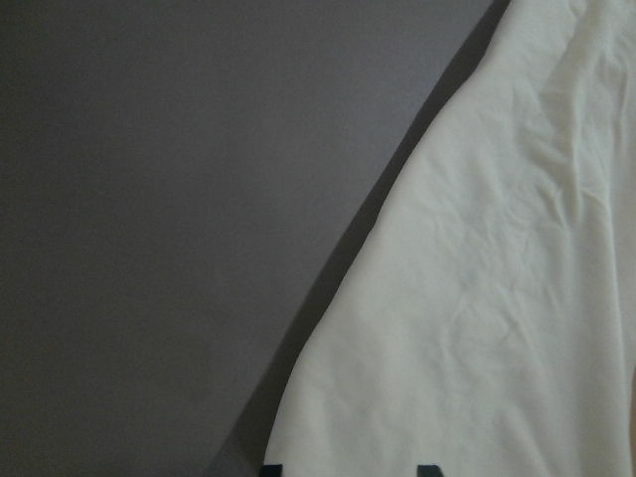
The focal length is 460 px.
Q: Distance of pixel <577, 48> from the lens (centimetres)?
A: Roughly 28.3cm
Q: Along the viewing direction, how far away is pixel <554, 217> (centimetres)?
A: Roughly 26.5cm
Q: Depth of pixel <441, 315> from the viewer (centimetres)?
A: Roughly 22.6cm
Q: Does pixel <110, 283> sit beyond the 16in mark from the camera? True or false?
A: False
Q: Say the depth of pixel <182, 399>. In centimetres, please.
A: Roughly 18.5cm
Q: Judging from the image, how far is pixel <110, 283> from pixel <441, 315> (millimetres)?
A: Roughly 149mm
